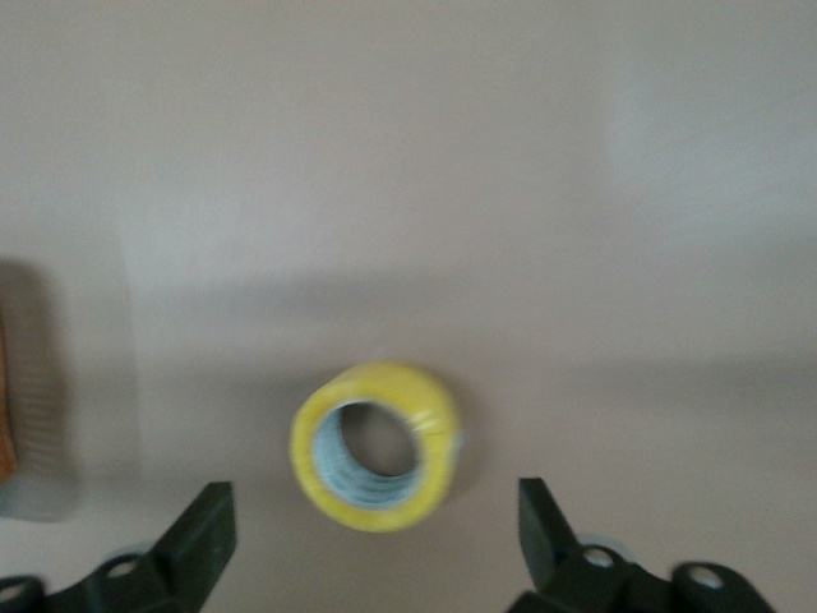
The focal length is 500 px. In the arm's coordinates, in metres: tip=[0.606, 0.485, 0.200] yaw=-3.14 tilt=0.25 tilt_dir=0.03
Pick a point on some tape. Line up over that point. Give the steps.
Tape: pixel (367, 501)
Where the gripper would land: (463, 357)
Offset right in the picture ~ -0.059 m
Offset up in the picture ~ -0.093 m
Picture right, in the arm's axes = (cos(yaw), sin(yaw)) = (cos(-3.14), sin(-3.14)) = (-1.000, -0.002)
Picture up, in the arm's axes = (-sin(yaw), cos(yaw)) = (0.002, -1.000)
Move = offset right * picture right + offset up * picture up = -0.059 * (-1.000, -0.002) + (-0.093) * (0.002, -1.000) = (0.059, 0.093) m
Goal = tip + move = (0.606, 0.485) + (0.059, 0.093) = (0.665, 0.578) m
Length of the move = sqrt(0.059**2 + 0.093**2) = 0.110 m
Lined up before moving (within 0.02 m)? 0.110 >= 0.02, so no
